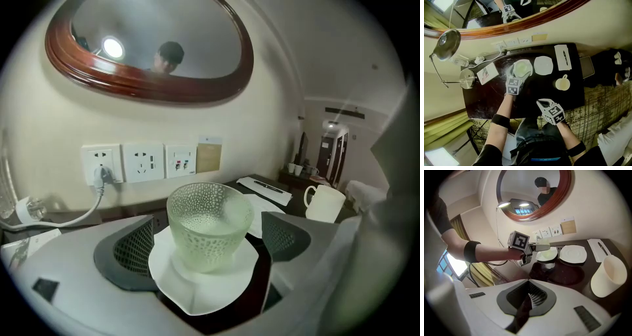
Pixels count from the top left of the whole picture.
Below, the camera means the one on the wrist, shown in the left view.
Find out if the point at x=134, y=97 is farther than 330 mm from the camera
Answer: nope
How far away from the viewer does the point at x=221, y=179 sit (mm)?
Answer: about 388 mm
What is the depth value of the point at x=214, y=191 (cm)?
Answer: about 10.5 cm
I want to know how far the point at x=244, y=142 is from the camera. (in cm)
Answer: about 42.6 cm
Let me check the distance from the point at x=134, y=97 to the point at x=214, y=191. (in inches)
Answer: about 9.3 in
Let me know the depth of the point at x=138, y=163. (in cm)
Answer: about 19.8 cm
